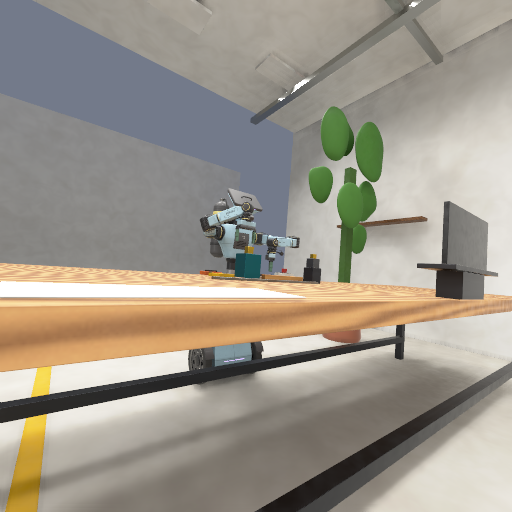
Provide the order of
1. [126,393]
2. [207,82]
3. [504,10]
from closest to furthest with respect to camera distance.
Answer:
[126,393] < [504,10] < [207,82]

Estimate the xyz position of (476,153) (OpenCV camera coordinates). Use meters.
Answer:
(3.215, -1.495, 3.872)

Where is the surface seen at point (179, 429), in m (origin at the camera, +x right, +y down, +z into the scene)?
(-0.422, 0.956, 1.463)

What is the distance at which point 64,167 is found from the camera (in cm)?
719.7

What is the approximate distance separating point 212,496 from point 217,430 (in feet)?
1.411

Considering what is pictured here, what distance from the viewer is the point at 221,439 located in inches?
55.36

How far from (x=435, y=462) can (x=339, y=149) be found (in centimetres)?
361.1

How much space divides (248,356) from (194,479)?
107.1 cm

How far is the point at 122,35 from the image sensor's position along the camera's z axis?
4.418 meters

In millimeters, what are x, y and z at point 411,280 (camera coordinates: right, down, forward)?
(2591, 408, 4425)

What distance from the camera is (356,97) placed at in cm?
549.0

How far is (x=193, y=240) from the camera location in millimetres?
9375

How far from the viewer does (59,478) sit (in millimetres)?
1082

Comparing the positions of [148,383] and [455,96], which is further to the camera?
[455,96]

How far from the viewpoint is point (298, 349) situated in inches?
125.10

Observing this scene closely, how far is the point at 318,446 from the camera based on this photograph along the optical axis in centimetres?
141.1

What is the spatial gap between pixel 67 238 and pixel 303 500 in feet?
27.728

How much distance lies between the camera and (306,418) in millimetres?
1675

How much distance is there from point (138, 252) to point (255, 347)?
715.9 centimetres

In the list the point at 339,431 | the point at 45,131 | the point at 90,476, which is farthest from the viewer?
the point at 45,131

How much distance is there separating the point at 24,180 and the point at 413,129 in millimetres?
8856

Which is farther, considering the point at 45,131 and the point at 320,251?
the point at 45,131

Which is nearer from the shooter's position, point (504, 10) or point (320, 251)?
point (504, 10)
